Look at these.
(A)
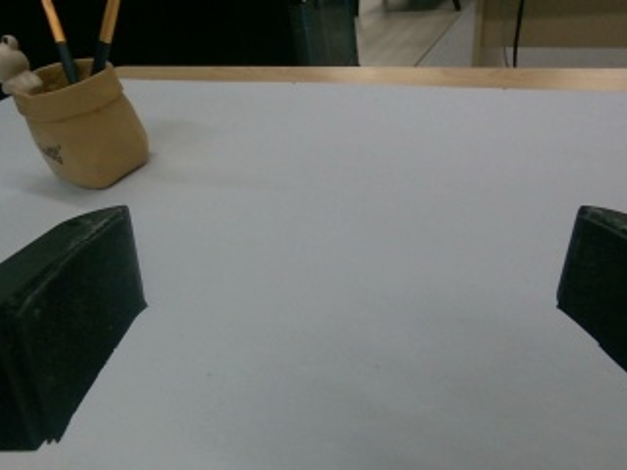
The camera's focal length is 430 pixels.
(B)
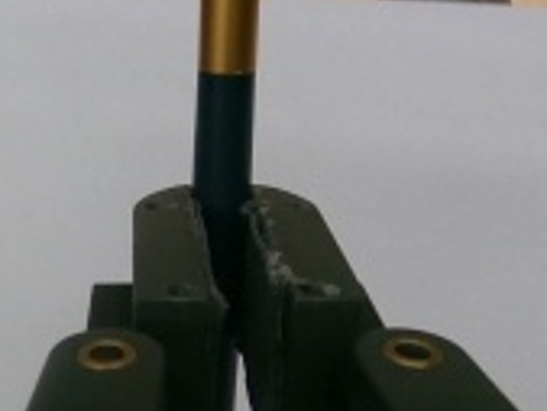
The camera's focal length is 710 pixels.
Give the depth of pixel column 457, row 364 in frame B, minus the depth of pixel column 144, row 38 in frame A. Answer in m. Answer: -1.435 meters
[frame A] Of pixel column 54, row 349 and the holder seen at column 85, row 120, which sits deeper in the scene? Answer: The holder seen at column 85, row 120
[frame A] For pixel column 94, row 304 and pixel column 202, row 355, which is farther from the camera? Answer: Pixel column 202, row 355
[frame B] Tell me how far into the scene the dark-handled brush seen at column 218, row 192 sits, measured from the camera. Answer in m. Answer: 0.103 meters
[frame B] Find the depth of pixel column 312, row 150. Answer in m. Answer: 0.238 meters
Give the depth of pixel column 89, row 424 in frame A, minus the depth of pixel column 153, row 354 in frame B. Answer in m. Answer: 0.100 meters
